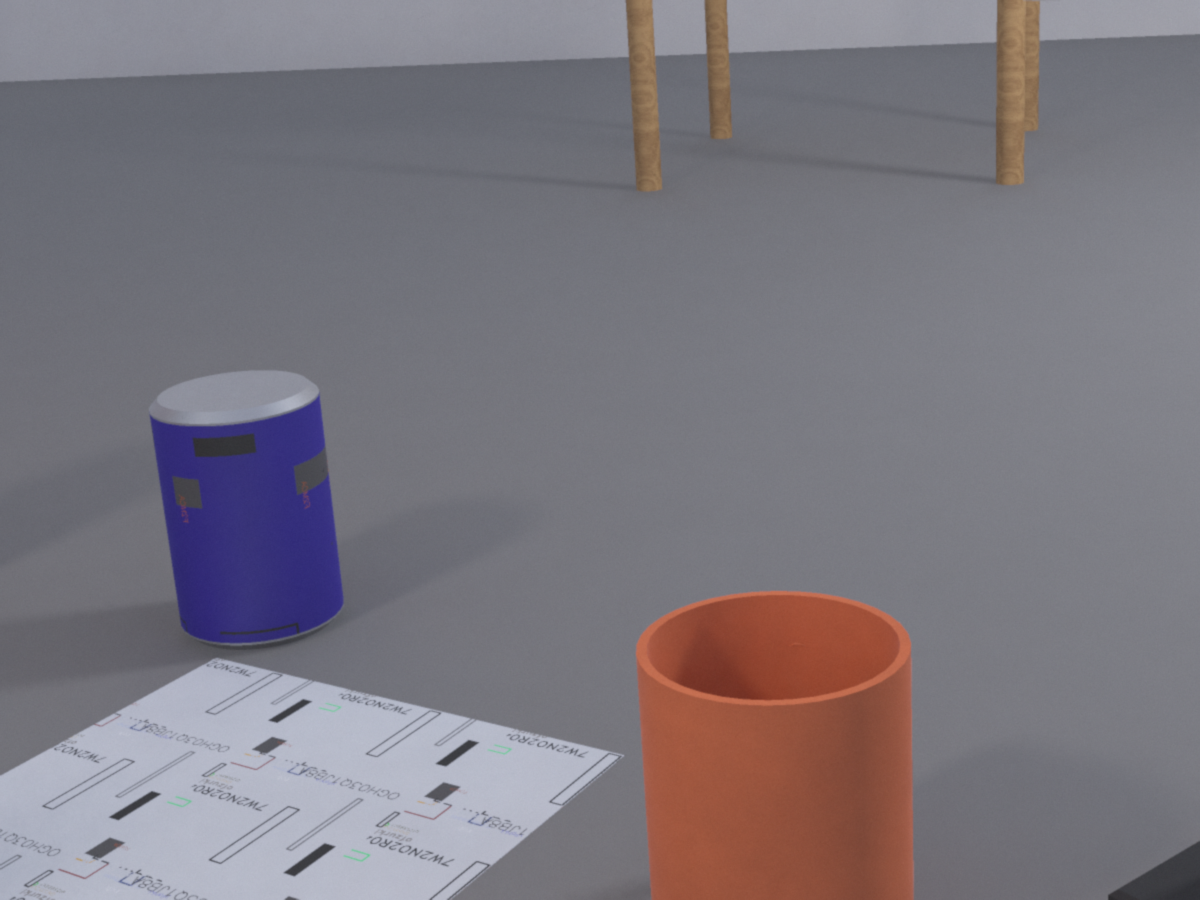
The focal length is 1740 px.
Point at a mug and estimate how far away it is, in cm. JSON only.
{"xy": [777, 761], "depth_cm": 46.1}
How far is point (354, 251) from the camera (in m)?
1.644
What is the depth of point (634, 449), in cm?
100.7
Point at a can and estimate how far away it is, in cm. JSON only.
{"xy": [248, 508], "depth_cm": 74.4}
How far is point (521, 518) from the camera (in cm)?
90.7
